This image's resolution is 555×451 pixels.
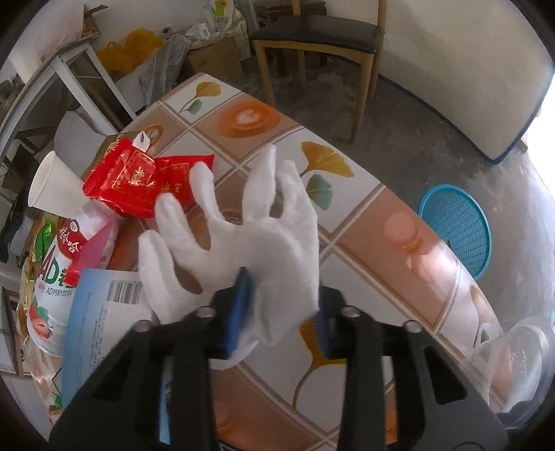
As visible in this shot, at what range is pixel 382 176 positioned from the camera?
69.1 cm

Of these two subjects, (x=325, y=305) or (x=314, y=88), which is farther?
(x=314, y=88)

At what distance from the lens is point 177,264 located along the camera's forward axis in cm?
13.3

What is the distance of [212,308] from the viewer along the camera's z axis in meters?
0.079

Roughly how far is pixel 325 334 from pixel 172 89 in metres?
0.361

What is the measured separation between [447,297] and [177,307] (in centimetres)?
18.2

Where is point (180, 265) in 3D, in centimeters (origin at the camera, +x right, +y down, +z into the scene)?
(-6.7, 3.0, 13.3)

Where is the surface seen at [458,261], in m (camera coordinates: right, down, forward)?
(0.148, 0.033, 0.126)

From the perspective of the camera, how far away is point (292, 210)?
0.417 ft

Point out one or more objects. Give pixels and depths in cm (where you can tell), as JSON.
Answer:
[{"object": "bottle", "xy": [66, 263]}, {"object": "red snack wrappers", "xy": [138, 177], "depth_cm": 14.2}, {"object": "paper cup", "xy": [52, 187]}, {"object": "blue carton", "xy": [101, 322]}, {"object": "white glove", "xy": [242, 236], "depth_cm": 12.7}]

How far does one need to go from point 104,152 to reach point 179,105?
4.69 inches

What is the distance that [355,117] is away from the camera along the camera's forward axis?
0.644 metres

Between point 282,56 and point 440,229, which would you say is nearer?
point 440,229

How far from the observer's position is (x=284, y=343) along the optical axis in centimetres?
11.6

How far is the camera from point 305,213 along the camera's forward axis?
0.411 ft

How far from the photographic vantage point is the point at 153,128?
226 mm

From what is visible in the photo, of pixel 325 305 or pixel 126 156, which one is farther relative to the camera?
pixel 126 156

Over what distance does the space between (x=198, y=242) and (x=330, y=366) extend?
126 millimetres
